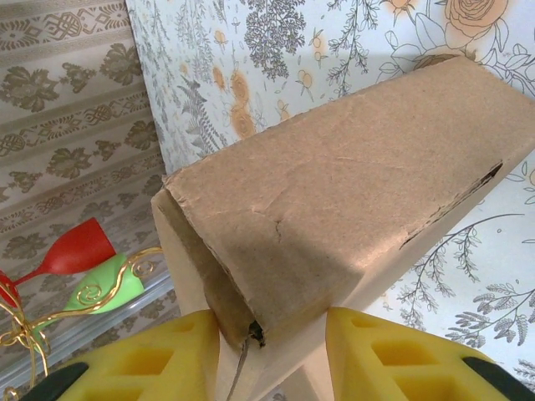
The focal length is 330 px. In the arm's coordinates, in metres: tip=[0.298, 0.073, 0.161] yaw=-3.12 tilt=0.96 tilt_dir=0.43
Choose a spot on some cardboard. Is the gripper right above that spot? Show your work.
Cardboard: at (314, 212)
Spot straight below the gripper: (274, 324)
Offset right in the image: about -0.009 m (measured parallel to the ground, though from here the point appears right of the landing spot)
Offset up in the image: about 0.024 m
Image right, in the arm's axes = (cos(yaw), sin(yaw)) = (cos(-3.12), sin(-3.12)) = (-1.000, -0.022)
Image up, in the arm's axes = (-sin(yaw), cos(yaw)) = (0.022, -1.000)
Move = offset right * image right + offset up * image up = -0.009 * (-1.000, -0.022) + 0.024 * (0.022, -1.000) = (0.010, -0.024) m
New position = tip + move = (0.298, 0.073) + (0.010, -0.024) = (0.308, 0.049) m
Distance to move = sqrt(0.010^2 + (-0.024)^2) = 0.026 m
Lined up (within 0.02 m)? 0.026 >= 0.02, so no
